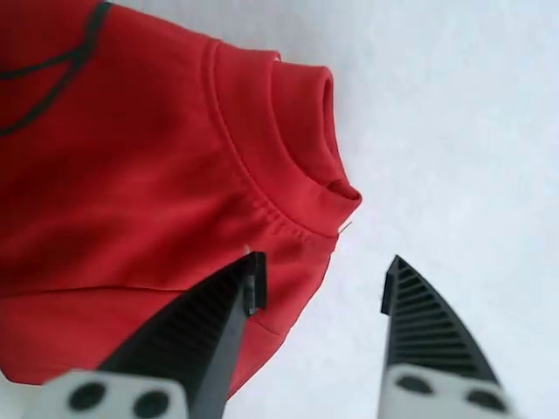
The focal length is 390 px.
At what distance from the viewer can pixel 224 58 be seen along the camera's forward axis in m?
0.135

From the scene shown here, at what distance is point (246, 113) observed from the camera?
13.7 cm

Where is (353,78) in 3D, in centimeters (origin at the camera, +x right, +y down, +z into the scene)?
(2.4, -4.8, 14.5)

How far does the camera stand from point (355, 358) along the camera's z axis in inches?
7.96

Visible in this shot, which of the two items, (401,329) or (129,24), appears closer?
(401,329)

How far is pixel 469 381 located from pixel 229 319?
56mm

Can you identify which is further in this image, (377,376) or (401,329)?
(377,376)

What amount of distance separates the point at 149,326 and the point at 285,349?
120 millimetres

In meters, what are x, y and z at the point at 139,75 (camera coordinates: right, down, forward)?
(-0.050, -0.045, 0.132)

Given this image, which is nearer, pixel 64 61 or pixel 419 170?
pixel 64 61

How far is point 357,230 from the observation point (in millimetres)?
171

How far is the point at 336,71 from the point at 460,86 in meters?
0.046

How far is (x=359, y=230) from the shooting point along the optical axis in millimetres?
171

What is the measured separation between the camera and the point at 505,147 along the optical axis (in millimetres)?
154

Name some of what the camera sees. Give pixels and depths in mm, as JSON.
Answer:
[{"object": "ribbed collar", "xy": [305, 121], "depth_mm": 136}]

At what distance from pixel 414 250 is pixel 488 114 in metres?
0.063

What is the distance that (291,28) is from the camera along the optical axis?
138 millimetres

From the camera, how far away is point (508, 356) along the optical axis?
0.654 ft
